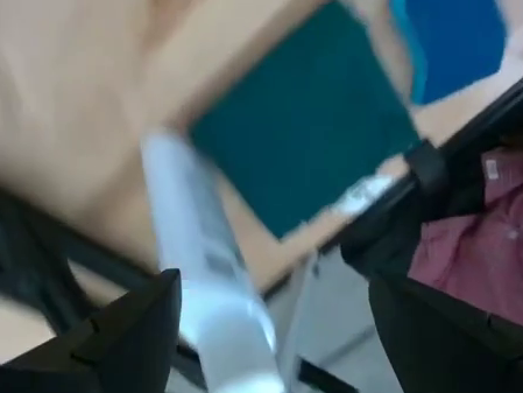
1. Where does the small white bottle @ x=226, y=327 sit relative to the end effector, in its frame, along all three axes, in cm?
Move the gripper 2 centimeters to the left, 4 centimeters down and 3 centimeters forward.
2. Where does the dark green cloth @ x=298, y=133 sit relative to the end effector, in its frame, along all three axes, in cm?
Move the gripper 3 centimeters to the right, 2 centimeters up and 18 centimeters forward.
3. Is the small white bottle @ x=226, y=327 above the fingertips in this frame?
No.
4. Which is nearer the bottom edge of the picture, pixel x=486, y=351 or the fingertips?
Pixel x=486, y=351 is closer to the bottom edge than the fingertips.
